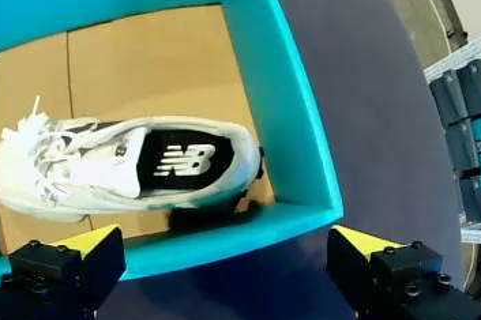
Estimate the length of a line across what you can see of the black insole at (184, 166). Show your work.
Real size ~ 4.4 cm
Edges: (184, 130), (184, 189)
Size in pixels = 189 - 130 = 59 px
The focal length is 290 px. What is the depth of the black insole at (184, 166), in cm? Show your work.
Depth = focal length * real size / size in pixels = 290 * 4.4 / 59 = 21.6 cm
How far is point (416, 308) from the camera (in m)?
0.05
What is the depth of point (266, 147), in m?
0.31
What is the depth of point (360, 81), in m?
0.38
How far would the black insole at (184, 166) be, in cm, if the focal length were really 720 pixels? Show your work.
Depth = focal length * real size / size in pixels = 720 * 4.4 / 59 = 53.7 cm
